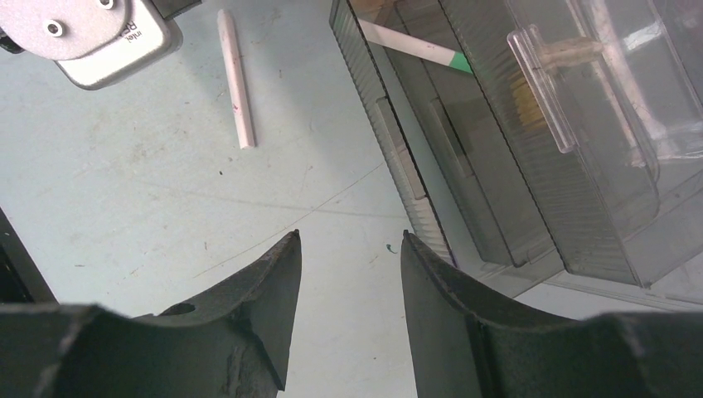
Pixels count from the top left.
Distance between the spot at [298, 379] and the green-tipped white pen at [414, 46] please -> About 0.289 metres.
Tell me which of the green-tipped white pen at [414, 46] and the spot at [317, 234] sits nearer to the lens. -> The green-tipped white pen at [414, 46].
Camera-to-spot at [414, 143] range? -> About 0.341 metres.
How far does the spot at [563, 102] lie from the point of view of this shot? -> About 0.190 metres.
